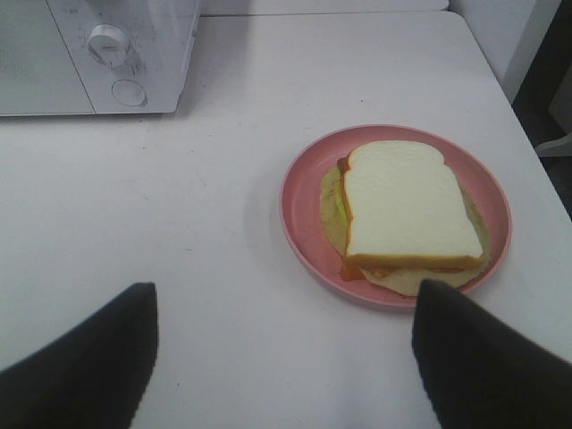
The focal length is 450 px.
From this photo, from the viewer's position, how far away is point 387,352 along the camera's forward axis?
13.46 inches

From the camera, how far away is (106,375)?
88mm

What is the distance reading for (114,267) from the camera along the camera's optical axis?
1.303 feet

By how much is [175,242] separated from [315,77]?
294mm

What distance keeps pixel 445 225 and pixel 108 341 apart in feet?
1.039

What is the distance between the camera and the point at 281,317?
0.362 metres

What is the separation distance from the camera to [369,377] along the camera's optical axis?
33.0 cm

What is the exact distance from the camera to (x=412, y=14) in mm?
680

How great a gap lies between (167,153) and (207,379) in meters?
0.254

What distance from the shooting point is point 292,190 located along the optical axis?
427 millimetres

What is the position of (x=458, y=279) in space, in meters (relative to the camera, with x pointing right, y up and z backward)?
(0.138, -0.066, -0.360)

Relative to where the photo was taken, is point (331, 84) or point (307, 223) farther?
point (331, 84)

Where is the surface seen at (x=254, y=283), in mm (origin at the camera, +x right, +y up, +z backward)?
(-27, -75, -383)

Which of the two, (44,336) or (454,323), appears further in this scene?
(44,336)

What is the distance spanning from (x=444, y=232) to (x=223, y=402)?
0.211 meters

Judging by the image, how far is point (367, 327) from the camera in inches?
13.98

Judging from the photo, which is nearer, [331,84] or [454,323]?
[454,323]
